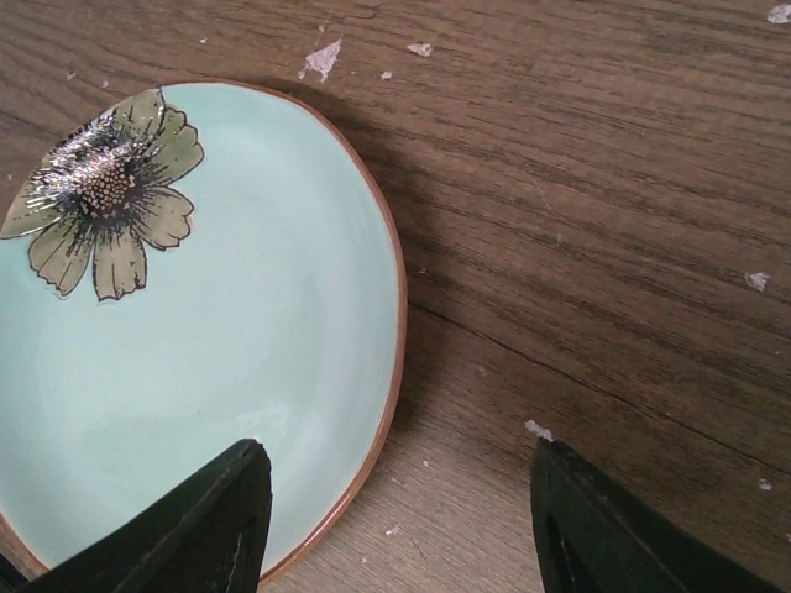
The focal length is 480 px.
> hand lined up w/ the plate at (204, 284) to within 0.04 meters? Format: JSON
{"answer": false}
> How far past the fingertips, in the pointing direction, is the plate at (204, 284)? Use m. A rough figure will do. Format: JSON
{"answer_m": 0.10}
